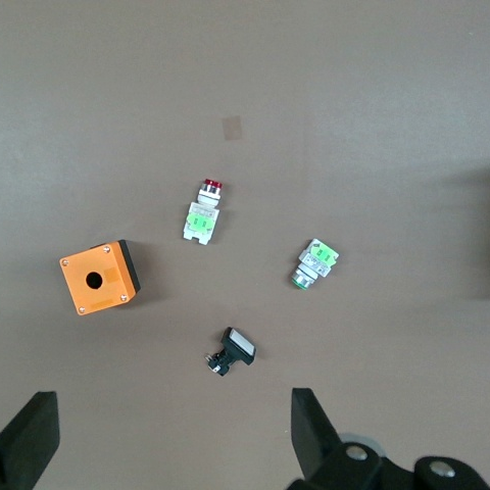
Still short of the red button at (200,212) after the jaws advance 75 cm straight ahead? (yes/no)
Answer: No
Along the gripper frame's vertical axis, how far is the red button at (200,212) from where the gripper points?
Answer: Up: 7.9 cm
